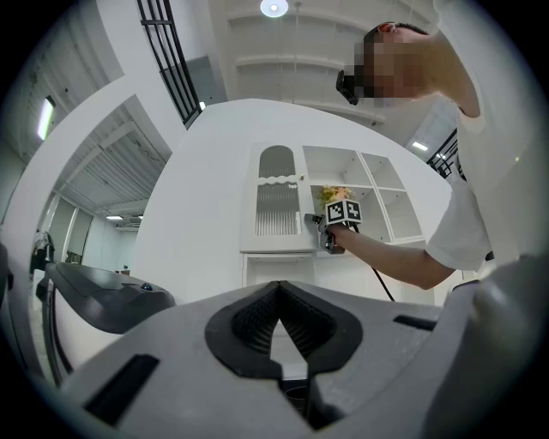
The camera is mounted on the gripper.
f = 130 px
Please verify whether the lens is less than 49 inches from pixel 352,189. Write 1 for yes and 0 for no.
1

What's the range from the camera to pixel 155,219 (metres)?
About 0.82 metres

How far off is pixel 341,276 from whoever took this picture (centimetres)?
About 65 centimetres

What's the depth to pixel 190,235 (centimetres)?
About 76 centimetres

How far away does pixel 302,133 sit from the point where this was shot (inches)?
About 47 inches

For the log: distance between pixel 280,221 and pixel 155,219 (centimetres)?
About 103 centimetres

